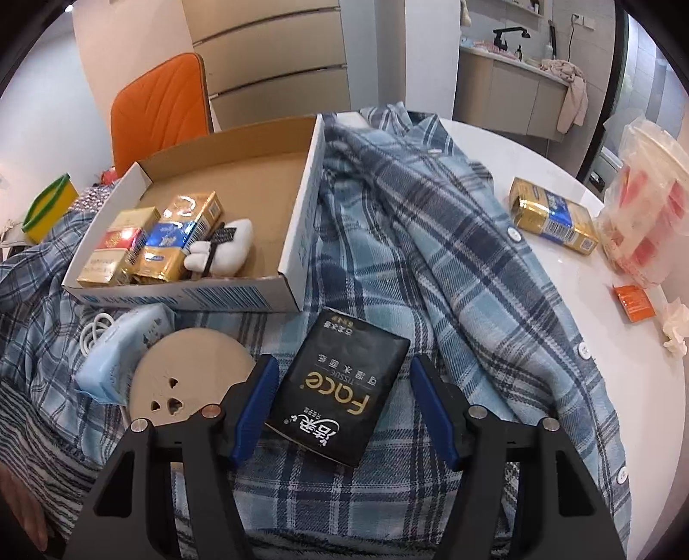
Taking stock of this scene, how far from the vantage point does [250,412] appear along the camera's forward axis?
0.076 metres

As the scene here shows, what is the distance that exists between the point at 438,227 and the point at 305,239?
0.262 ft

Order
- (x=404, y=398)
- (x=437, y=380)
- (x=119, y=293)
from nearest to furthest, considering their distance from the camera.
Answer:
1. (x=437, y=380)
2. (x=404, y=398)
3. (x=119, y=293)

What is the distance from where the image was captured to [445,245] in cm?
14.6

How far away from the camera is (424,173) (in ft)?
0.579

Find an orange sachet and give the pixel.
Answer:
[632, 301]

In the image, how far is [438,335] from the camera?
0.126 meters

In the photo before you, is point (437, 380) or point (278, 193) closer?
point (437, 380)

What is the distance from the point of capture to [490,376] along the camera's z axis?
111 mm

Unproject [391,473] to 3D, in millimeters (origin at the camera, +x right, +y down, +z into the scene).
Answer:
(21, 81, 96)

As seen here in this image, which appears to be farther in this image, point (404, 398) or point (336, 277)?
point (336, 277)

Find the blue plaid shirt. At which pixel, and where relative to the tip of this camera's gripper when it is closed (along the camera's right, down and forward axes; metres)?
(452, 241), offset (0.062, -0.065, 0.015)

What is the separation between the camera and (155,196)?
0.235m

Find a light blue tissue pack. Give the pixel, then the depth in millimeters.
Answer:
(120, 349), 99 millimeters

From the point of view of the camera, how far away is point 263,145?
0.230 metres

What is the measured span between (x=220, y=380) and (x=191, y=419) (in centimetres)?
5.0

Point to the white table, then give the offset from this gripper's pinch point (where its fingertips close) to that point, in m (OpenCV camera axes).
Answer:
[516, 147], offset (0.236, -0.234, 0.137)

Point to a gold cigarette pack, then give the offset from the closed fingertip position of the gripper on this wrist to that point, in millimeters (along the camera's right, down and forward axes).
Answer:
(550,215), offset (164, -97, 27)

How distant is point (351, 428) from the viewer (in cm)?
9.6

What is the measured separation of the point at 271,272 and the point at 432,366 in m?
0.115

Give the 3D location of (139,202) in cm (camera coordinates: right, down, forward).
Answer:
(-25.0, -10.7, 23.7)

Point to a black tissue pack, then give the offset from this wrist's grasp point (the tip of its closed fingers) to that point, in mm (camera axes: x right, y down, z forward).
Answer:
(339,383), offset (-3, 1, -25)

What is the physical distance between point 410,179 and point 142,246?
21.6cm
